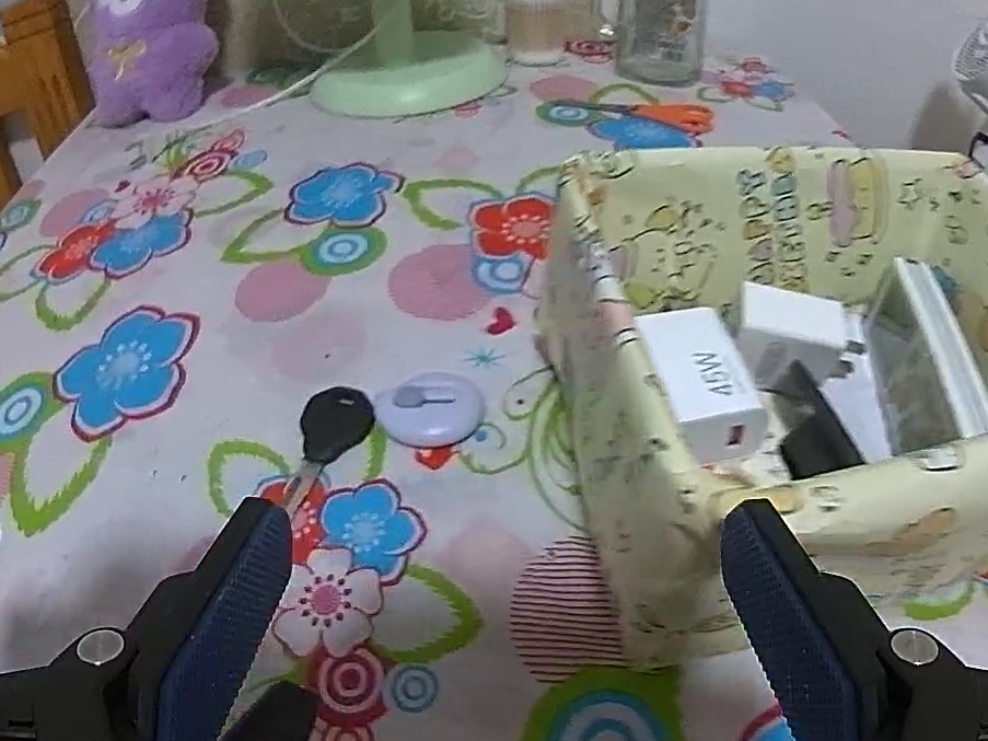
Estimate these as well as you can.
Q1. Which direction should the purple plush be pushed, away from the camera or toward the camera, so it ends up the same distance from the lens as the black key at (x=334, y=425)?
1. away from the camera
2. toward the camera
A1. 2. toward the camera

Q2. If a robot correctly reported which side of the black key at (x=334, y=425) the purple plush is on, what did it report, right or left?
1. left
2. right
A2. 1. left

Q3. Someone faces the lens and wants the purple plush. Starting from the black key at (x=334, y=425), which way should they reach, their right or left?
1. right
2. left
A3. 1. right

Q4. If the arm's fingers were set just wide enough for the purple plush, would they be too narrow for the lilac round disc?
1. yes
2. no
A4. 2. no

